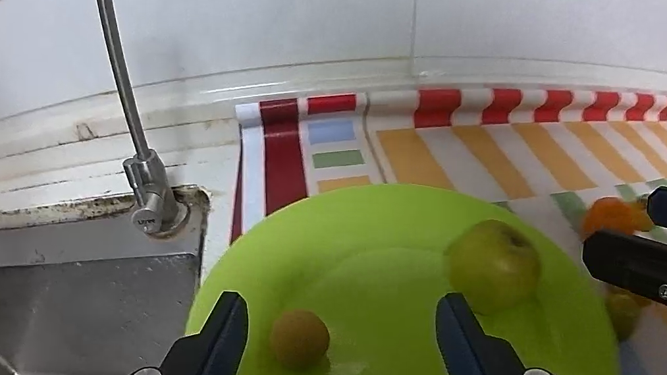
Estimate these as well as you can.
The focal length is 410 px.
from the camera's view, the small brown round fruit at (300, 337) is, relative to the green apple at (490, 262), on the left.
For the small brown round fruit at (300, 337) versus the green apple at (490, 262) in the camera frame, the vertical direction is down.
